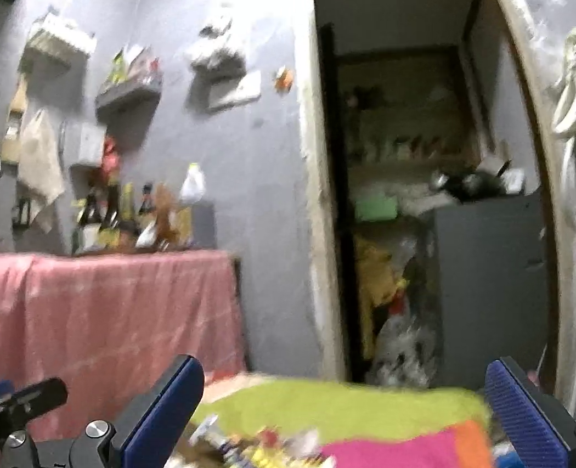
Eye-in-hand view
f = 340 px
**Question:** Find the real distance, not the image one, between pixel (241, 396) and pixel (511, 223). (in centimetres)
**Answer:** 109.8 cm

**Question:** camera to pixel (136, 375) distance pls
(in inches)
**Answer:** 19.1 in

